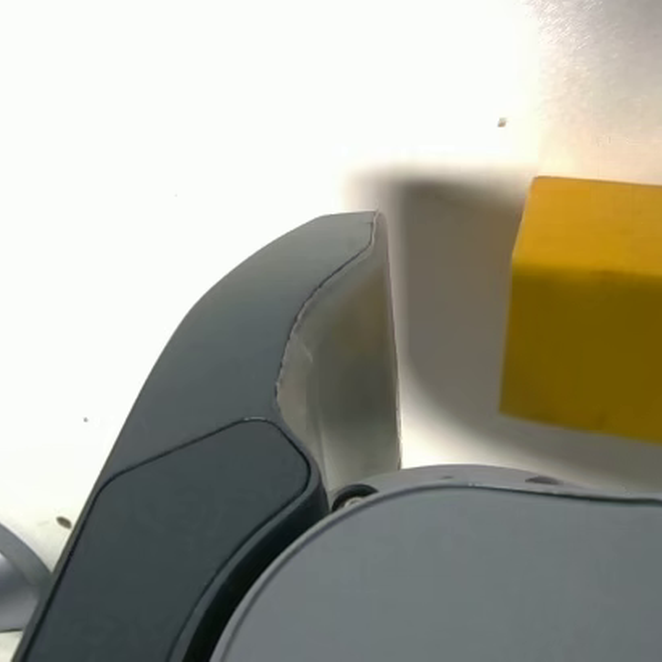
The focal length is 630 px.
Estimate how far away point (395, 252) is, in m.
0.17
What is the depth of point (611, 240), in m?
0.12
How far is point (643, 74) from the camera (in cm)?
12.9
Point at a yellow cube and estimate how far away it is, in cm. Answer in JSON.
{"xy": [622, 308], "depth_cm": 11.4}
